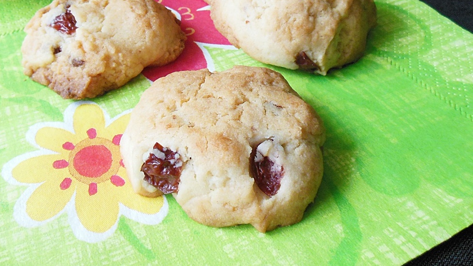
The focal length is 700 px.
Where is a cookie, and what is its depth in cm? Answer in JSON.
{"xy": [226, 146], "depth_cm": 21.2}
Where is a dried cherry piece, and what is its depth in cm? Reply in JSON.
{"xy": [266, 173], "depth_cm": 21.4}
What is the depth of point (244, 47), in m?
0.263
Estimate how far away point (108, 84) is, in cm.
25.1
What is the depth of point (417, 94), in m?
0.246
